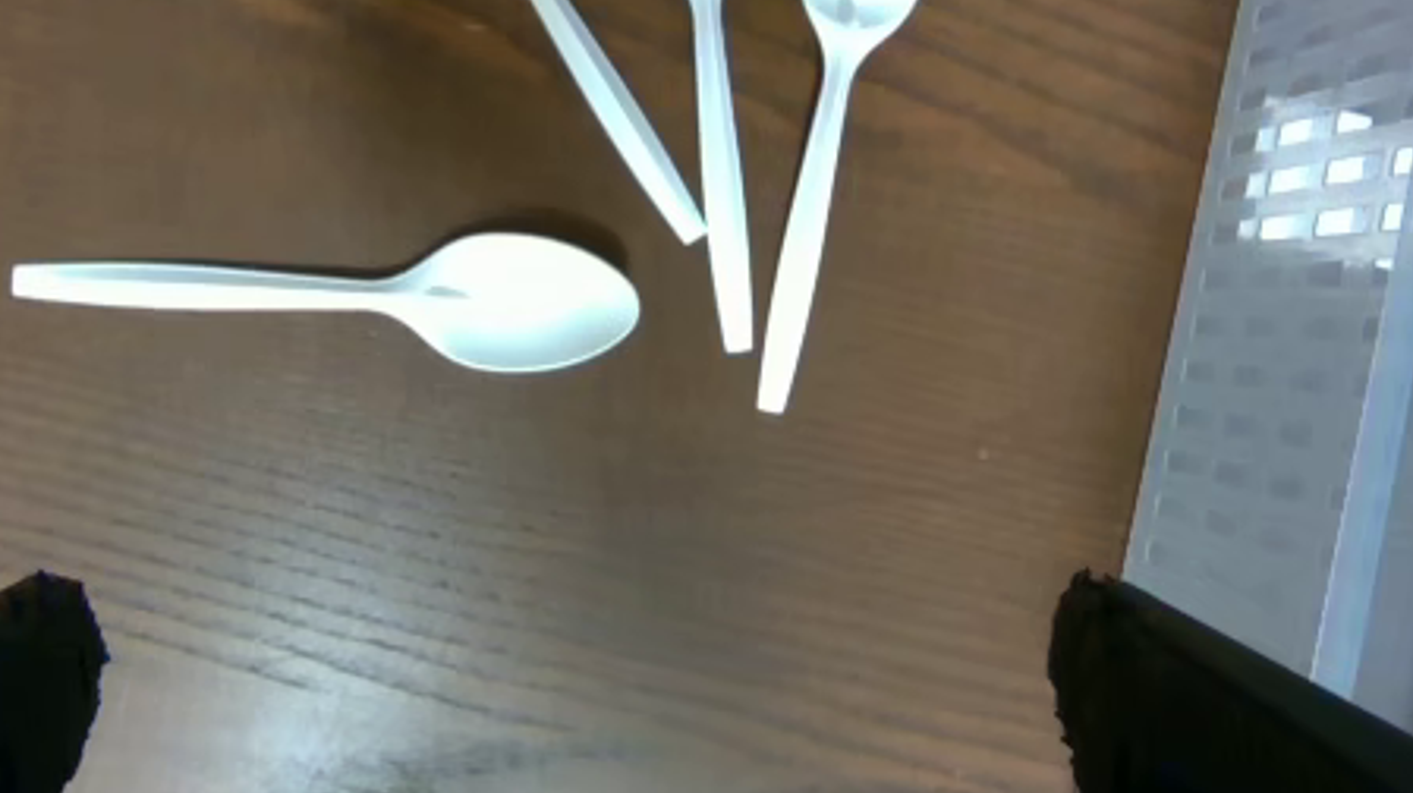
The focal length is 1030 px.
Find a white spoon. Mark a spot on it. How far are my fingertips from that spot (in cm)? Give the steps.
Where the fingertips would meet: pixel (555, 632), depth ≈ 9.5 cm
White spoon: pixel (511, 300), depth ≈ 28.1 cm
Ahead = object depth - fingertip depth = 28.1 - 9.5 = 18.6 cm
Right of the fingertips ≈ -1.4 cm
Down from the fingertips ≈ -2.6 cm
Straight-line distance = √(ahead² + right² + down²) = √(18.6² + (-1.4)² + (-2.6)²) = 18.8 cm
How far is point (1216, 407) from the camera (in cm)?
28.1
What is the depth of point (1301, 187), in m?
0.266
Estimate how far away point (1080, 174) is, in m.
0.308
